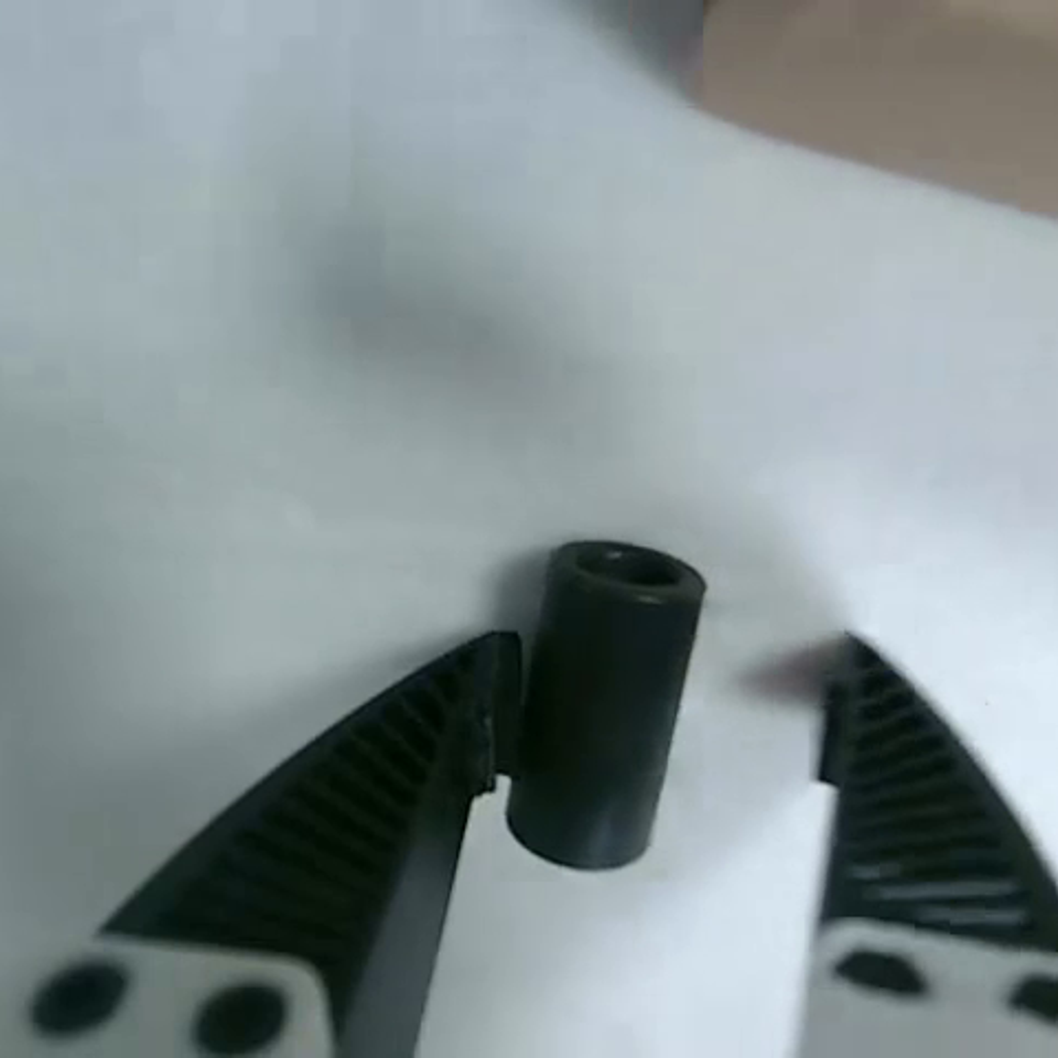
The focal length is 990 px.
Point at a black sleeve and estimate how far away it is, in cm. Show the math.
Location: (607, 704)
Endpoints: (524, 691), (676, 721)
Apparent size = √((676 − 524)² + (721 − 691)²) = 155 px
True size ≈ 2.0 cm
Distance from the camera = focal length × true size ÷ apparent size = 990 × 2.0 ÷ 155 = 12.8 cm
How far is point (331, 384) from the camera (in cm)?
11.9
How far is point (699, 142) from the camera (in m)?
0.110
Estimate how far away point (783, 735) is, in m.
0.134
